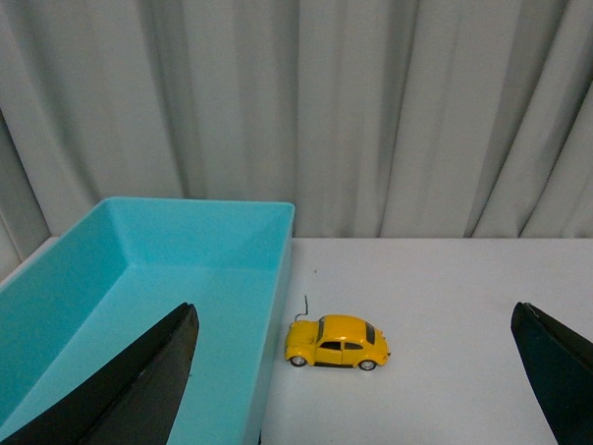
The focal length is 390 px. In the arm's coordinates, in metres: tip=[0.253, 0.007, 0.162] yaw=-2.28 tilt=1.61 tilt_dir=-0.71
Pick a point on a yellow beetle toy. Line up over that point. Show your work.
Yellow beetle toy: at (339, 341)
Going straight down, the gripper lands: below the picture
Error right in the picture ≈ 0.020 m
Error up in the picture ≈ 0.203 m
Picture right, in the arm's axes = (cos(yaw), sin(yaw)) = (cos(-2.28), sin(-2.28)) = (-0.651, -0.759)
Picture up, in the arm's axes = (-sin(yaw), cos(yaw)) = (0.759, -0.651)
Move = error right × picture right + error up × picture up = 0.020 × (-0.651, -0.759) + 0.203 × (0.759, -0.651) = (0.141, -0.147) m
Goal = tip + move = (0.253, 0.007) + (0.141, -0.147) = (0.394, -0.140) m
Distance to move = √(0.141² + (-0.147)²) = 0.204 m
Lined up before the move (within 0.02 m)? 0.204 ≥ 0.02, so no
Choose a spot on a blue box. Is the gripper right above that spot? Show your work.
Blue box: at (279, 278)
Going straight down, the gripper lands: below the picture
Error right in the picture ≈ -0.039 m
Error up in the picture ≈ 0.234 m
Picture right, in the arm's axes = (cos(yaw), sin(yaw)) = (cos(-2.28), sin(-2.28)) = (-0.651, -0.759)
Picture up, in the arm's axes = (-sin(yaw), cos(yaw)) = (0.759, -0.651)
Move = error right × picture right + error up × picture up = -0.039 × (-0.651, -0.759) + 0.234 × (0.759, -0.651) = (0.203, -0.123) m
Goal = tip + move = (0.253, 0.007) + (0.203, -0.123) = (0.456, -0.116) m
Distance to move = √(0.203² + (-0.123)²) = 0.237 m
Lined up (within 0.02 m)? 0.237 ≥ 0.02, so no
